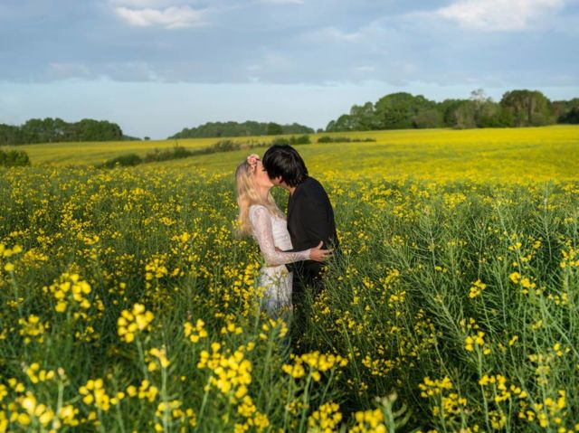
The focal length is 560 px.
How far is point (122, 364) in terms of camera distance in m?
2.64

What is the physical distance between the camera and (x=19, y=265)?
3.84 metres

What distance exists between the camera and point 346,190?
38.0 ft

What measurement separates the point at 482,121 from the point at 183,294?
6844cm

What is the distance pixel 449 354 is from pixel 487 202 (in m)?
4.51

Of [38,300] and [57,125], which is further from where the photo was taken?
[57,125]

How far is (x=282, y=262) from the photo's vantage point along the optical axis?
15.2ft

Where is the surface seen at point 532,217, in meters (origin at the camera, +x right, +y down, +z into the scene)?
(2.57, 0.01, 5.92)

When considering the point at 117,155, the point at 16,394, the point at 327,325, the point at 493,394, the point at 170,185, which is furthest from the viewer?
the point at 117,155

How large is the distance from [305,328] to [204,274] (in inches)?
40.2

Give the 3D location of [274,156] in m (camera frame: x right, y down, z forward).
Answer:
(-0.13, -0.52, 4.91)

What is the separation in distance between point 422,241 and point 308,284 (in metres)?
1.15

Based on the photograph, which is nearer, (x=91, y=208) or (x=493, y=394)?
(x=493, y=394)

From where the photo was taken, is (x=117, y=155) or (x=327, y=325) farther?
(x=117, y=155)

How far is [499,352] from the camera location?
3289mm

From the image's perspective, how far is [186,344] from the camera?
251 centimetres

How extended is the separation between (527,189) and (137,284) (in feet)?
25.4

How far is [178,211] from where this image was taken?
8.78 metres

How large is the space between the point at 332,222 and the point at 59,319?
2.92 m

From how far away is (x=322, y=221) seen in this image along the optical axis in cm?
518

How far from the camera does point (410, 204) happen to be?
33.3ft

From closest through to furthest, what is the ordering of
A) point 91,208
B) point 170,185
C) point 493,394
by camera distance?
point 493,394 → point 91,208 → point 170,185

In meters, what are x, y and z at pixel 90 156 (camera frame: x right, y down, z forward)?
(-14.44, -4.34, 40.66)
